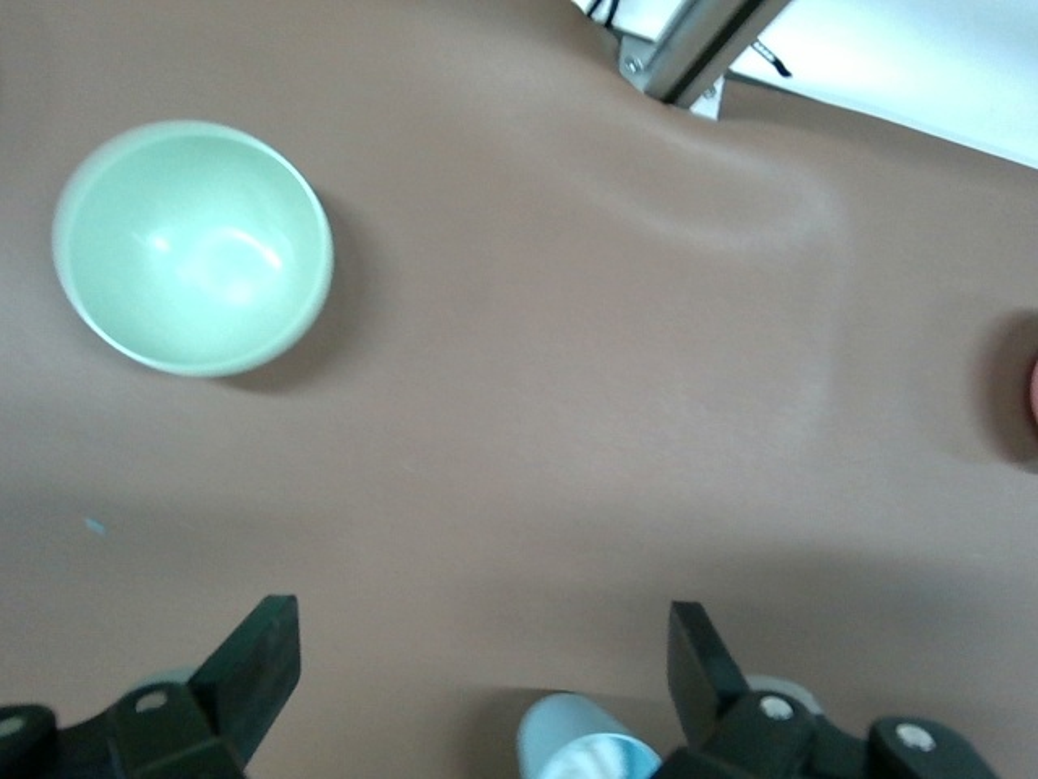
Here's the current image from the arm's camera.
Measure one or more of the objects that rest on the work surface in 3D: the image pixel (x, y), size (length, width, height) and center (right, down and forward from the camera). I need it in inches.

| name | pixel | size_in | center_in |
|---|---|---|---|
| mint green bowl | [192, 249] | [5.3, 5.2, 2.2] | [-6.9, -2.9, 14.1] |

